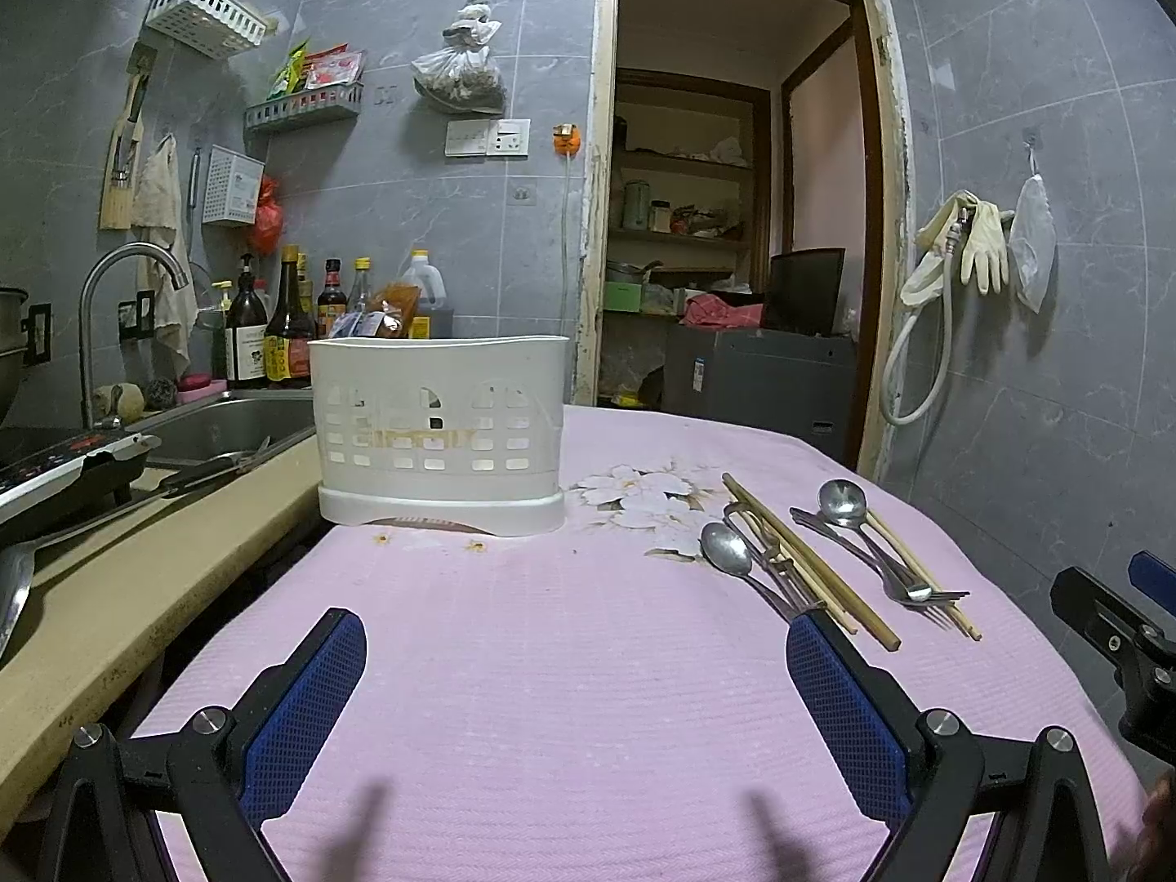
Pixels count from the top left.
Query: Does the white plastic holder seen at (429, 429) fit in 5cm of space side to side? Answer in JSON.
Result: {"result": false}
Query: Measure how far the spoon seen at (724, 547) and the white plastic holder seen at (429, 429) are from each other. Give it in centimeters. Answer in JSON.
Result: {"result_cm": 20.3}
